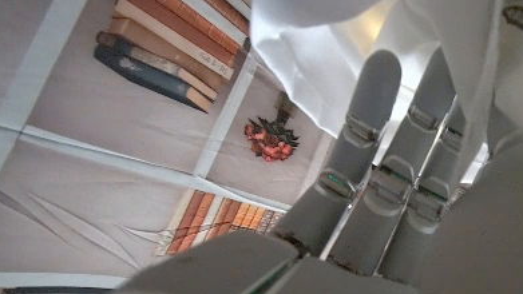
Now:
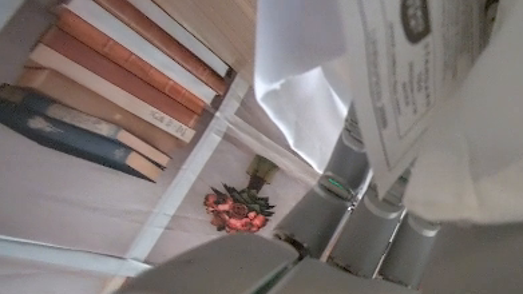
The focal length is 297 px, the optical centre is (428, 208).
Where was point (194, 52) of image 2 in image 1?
[227, 0]
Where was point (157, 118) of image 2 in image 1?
[205, 58]
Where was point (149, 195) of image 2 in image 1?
[205, 124]
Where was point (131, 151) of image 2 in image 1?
[189, 87]
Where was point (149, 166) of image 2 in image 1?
[202, 99]
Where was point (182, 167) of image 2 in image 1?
[226, 101]
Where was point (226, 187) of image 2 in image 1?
[260, 119]
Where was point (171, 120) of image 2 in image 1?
[215, 60]
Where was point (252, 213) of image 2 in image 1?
[281, 142]
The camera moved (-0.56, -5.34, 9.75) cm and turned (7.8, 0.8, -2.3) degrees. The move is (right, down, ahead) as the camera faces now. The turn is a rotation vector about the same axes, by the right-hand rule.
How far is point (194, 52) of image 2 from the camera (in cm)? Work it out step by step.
Match in image 1: (227, 0)
Lens distortion: small, but non-square pixels can throw off triangulation
Depth by eye ≈ 33.6 cm
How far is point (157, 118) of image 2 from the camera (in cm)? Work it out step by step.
Match in image 1: (205, 58)
Lens distortion: small, but non-square pixels can throw off triangulation
Depth by eye ≈ 32.7 cm
